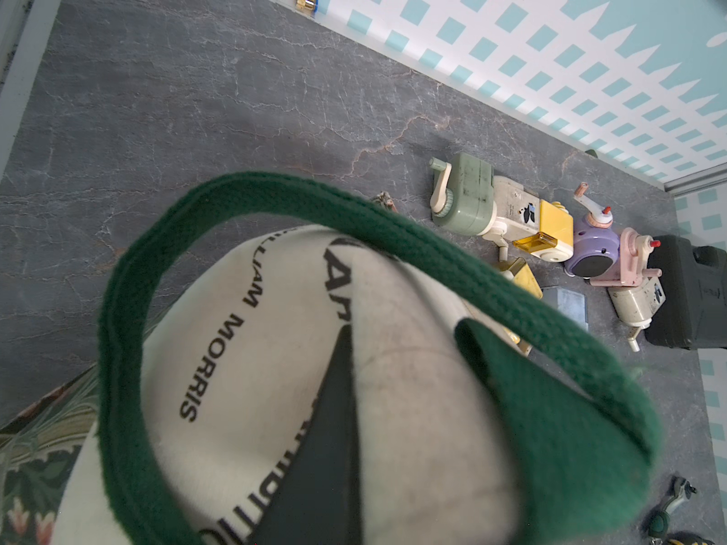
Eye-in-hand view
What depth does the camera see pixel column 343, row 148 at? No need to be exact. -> about 35 cm
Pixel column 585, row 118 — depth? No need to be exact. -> about 54 cm
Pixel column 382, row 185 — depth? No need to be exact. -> about 36 cm
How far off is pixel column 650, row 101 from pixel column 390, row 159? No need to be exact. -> about 49 cm
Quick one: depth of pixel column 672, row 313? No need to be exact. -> about 55 cm
